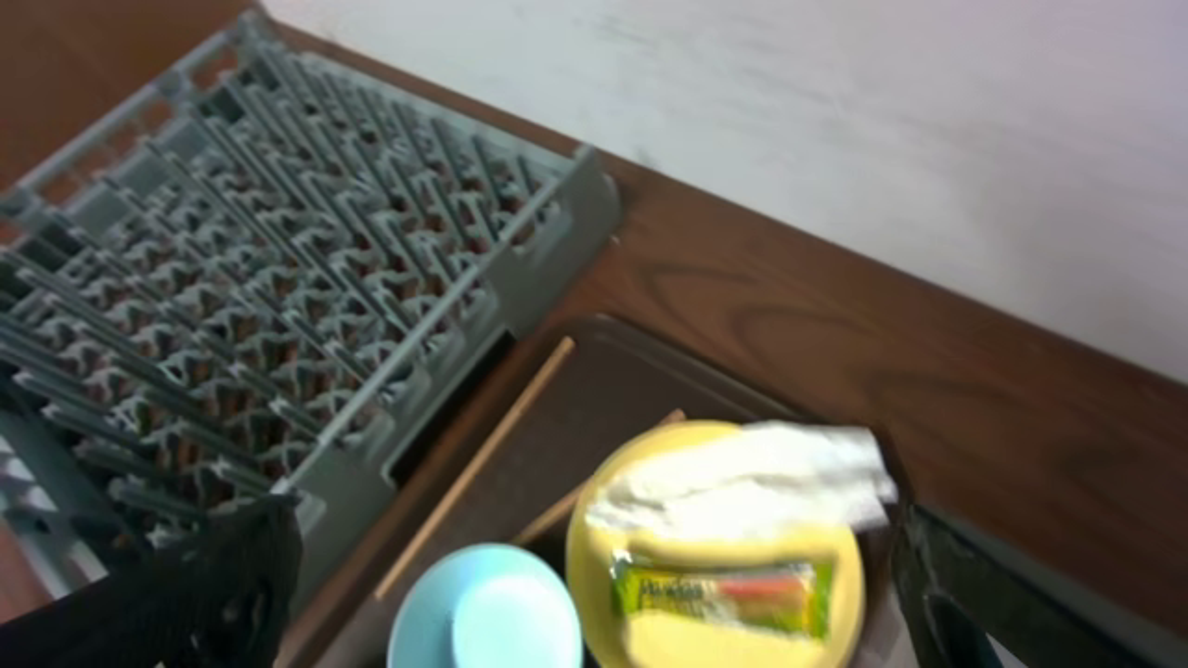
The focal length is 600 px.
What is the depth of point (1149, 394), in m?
0.409
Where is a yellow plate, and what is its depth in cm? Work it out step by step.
Pixel: (591, 544)
Edge pixels: (567, 544), (856, 544)
Size in the image = 856 - 567 = 289 px
True size: about 18.4 cm
Distance = focal length * true size / size in the image = 600 * 18.4 / 289 = 38.2 cm
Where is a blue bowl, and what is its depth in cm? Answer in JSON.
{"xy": [489, 615], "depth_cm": 40.4}
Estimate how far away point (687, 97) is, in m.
0.478
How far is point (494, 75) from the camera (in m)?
0.613
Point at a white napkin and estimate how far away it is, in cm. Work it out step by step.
Pixel: (782, 475)
Edge pixels: (598, 493), (885, 470)
Size in the image = sqrt((885 - 598)^2 + (493 - 470)^2) = 288 px
True size: about 18.6 cm
Distance = focal length * true size / size in the image = 600 * 18.6 / 288 = 38.8 cm
